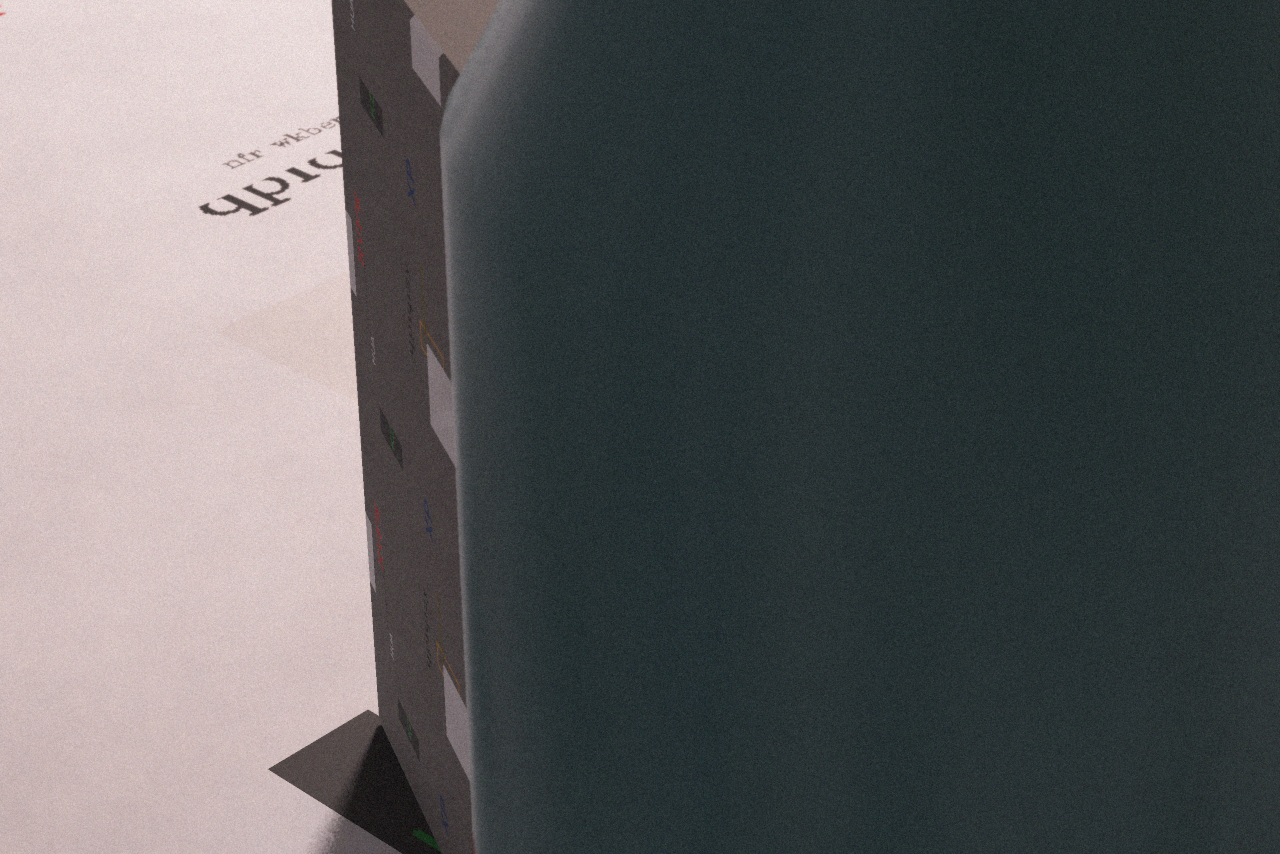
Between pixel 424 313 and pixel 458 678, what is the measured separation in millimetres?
67

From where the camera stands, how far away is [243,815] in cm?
53.3

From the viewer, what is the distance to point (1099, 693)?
22.4 cm

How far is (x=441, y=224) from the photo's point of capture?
43.4 centimetres

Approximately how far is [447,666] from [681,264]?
0.924ft

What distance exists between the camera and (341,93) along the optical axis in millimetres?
486

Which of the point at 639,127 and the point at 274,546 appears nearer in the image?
the point at 639,127

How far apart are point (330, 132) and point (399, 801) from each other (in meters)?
0.310

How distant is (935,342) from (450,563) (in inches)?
10.62

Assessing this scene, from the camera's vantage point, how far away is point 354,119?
0.480 m

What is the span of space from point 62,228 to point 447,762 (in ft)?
0.976

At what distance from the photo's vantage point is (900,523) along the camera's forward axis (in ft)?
0.707

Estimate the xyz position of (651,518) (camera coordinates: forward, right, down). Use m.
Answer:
(0.224, 0.001, 0.007)

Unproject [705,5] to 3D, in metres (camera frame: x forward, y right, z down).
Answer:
(0.214, 0.005, -0.032)

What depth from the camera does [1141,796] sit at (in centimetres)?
23.1

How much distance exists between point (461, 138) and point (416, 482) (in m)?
0.252

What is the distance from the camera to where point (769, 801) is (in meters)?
0.232

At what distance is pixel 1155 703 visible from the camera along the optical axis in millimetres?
227

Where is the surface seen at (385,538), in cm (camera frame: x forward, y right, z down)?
(51.9, -4.7, 2.1)

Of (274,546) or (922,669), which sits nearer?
(922,669)

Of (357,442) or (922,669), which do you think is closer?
(922,669)
